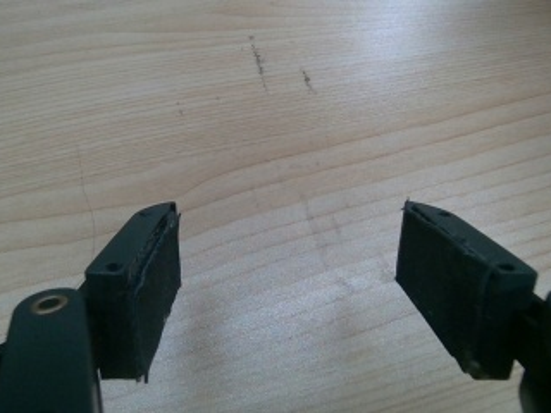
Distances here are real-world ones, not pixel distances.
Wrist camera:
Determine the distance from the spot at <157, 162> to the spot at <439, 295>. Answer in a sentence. The Euclidean distance from the spot at <157, 162> to the spot at <439, 295> measures 4.6 inches.
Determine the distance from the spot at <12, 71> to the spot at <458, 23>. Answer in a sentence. The Euclidean distance from the spot at <12, 71> to the spot at <458, 23> measures 9.2 inches.
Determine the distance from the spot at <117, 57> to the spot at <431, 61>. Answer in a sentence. The Euclidean distance from the spot at <117, 57> to the spot at <431, 61> measures 6.2 inches.
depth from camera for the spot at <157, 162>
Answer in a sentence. Relative to the camera, the spot at <157, 162> sits at a depth of 6.1 inches.
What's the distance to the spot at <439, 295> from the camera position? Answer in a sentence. The distance between the lens and the spot at <439, 295> is 3.4 inches.
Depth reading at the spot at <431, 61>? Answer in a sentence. The camera is separated from the spot at <431, 61> by 7.5 inches.
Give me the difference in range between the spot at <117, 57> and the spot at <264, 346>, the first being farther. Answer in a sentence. How much farther the spot at <117, 57> is than the spot at <264, 346> from the camera: 2.4 inches.
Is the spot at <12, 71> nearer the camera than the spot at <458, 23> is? Yep
